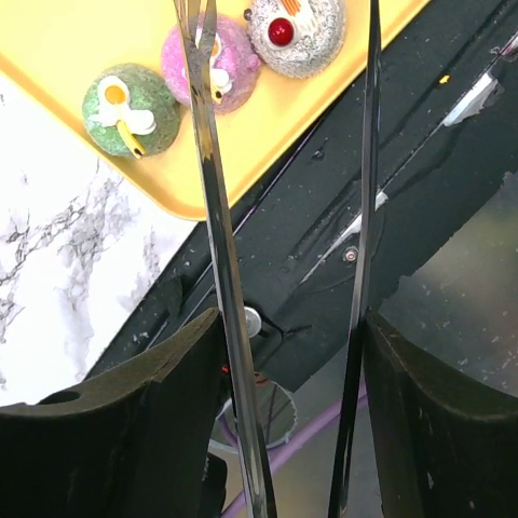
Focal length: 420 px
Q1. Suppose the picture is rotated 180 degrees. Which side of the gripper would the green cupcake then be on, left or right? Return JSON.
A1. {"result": "right"}

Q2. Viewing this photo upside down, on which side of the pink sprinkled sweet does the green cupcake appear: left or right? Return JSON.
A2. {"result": "right"}

